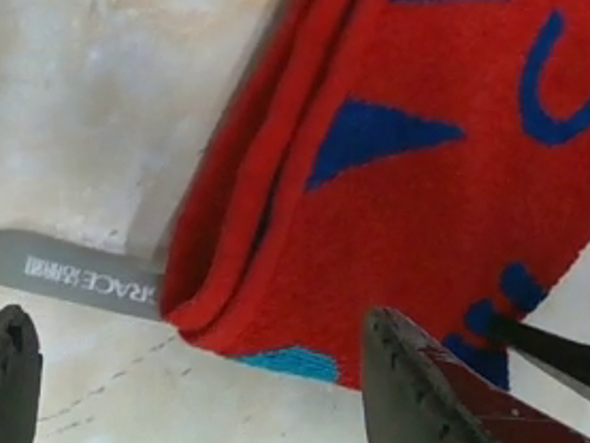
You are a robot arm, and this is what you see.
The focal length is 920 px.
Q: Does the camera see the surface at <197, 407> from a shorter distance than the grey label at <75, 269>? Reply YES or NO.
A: NO
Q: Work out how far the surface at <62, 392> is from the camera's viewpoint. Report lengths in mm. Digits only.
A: 233
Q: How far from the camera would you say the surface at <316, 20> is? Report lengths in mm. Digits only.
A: 224
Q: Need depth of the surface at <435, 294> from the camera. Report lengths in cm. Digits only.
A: 27.0
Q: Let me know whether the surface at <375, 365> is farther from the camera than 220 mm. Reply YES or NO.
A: NO
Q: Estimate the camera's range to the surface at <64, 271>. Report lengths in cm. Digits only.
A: 22.1
